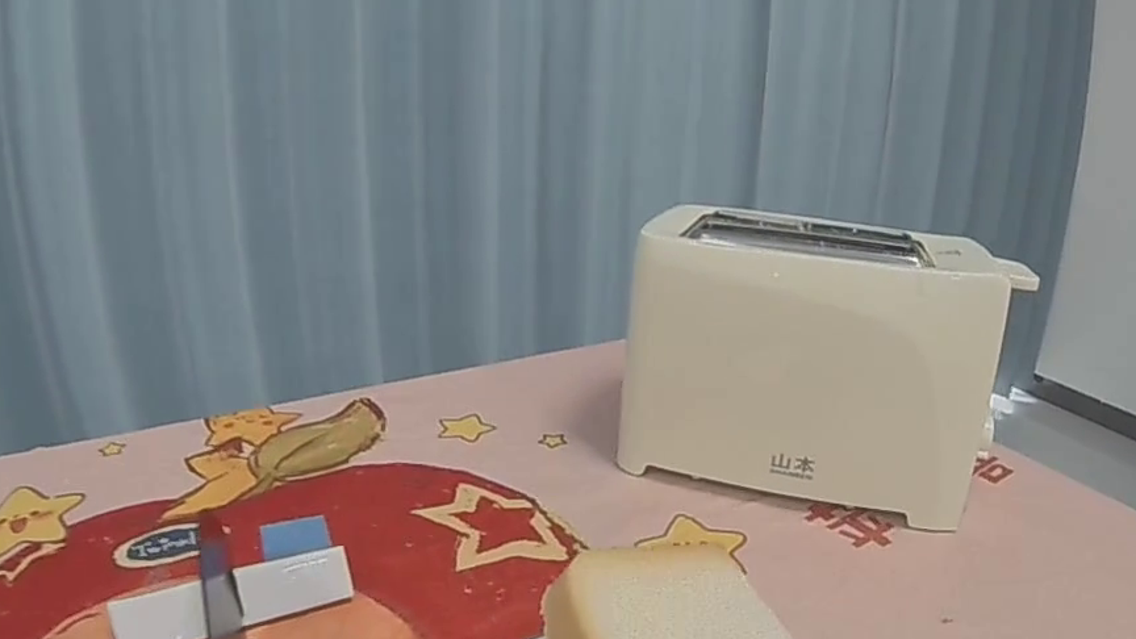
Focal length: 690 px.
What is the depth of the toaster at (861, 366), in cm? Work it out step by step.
Real span ≈ 21.7 cm
Opposite edges: (628, 322), (991, 392)
Span in pixels = √((991 − 628)² + (392 − 322)²) = 370 px
Distance from the camera = focal length × real span / span in pixels = 690 × 21.7 / 370 = 40.5 cm
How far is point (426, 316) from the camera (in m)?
1.10
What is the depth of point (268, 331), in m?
0.96
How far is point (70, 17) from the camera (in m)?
0.68
